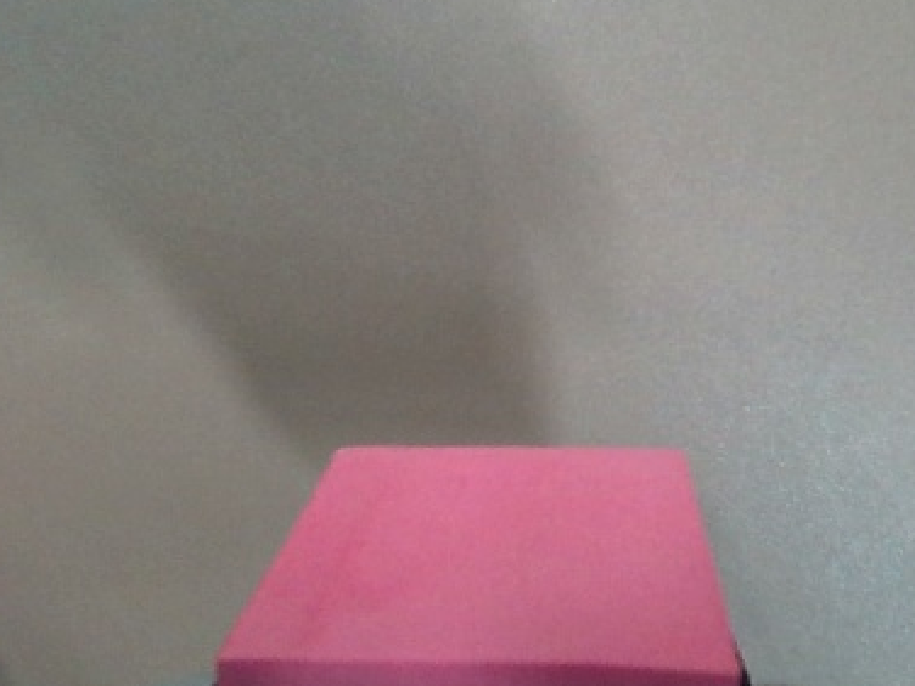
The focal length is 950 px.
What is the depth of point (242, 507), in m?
0.24
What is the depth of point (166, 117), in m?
0.22
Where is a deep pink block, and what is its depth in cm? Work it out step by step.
Location: (480, 672)
Opposite edges: (220, 662), (736, 662)
Size in the image = 736 - 220 = 516 px
Physical size: about 6.2 cm
Depth = focal length * physical size / size in the image = 950 * 6.2 / 516 = 11.4 cm
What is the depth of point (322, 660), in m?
0.11
